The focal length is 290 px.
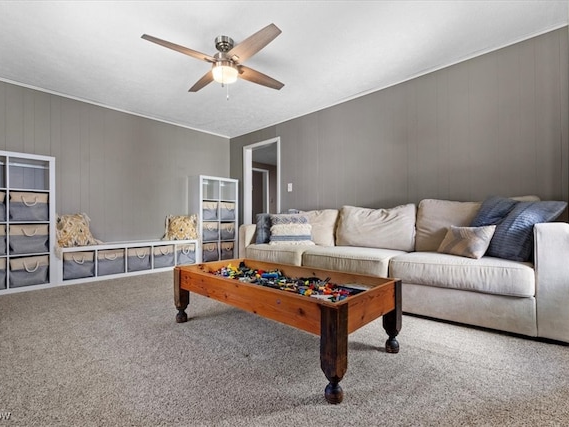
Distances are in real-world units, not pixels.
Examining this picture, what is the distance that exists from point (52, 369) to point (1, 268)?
2.15 metres

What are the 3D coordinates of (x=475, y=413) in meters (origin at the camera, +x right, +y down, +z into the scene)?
(0.72, 0.76, 1.12)

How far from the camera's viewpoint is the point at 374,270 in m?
2.29

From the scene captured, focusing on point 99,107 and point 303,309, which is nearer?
point 303,309

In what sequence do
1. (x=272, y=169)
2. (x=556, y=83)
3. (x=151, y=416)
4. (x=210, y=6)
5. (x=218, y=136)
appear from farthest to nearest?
(x=272, y=169), (x=218, y=136), (x=556, y=83), (x=210, y=6), (x=151, y=416)

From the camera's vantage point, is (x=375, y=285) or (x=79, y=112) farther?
(x=79, y=112)

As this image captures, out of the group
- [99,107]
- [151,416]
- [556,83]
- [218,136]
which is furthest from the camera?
[218,136]

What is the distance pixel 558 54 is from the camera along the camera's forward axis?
238cm

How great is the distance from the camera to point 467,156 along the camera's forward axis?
2.82 m

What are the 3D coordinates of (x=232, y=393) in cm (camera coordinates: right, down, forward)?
(-22, 76, 122)

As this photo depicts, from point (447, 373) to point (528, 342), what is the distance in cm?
76

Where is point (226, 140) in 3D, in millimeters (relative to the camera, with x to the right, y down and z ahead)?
(-1057, -1322, 5233)

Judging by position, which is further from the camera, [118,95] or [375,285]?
[118,95]

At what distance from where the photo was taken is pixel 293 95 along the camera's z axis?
11.7 feet

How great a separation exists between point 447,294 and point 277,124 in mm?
3402

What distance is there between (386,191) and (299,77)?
5.22 ft

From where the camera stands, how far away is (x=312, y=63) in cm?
283

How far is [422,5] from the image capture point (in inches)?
81.5

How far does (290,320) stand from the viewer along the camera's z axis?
1.33 metres

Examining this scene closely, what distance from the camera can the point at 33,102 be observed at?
3.20 meters

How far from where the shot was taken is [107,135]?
12.4 feet

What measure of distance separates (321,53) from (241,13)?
0.85 metres

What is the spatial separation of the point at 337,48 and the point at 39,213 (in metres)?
3.44
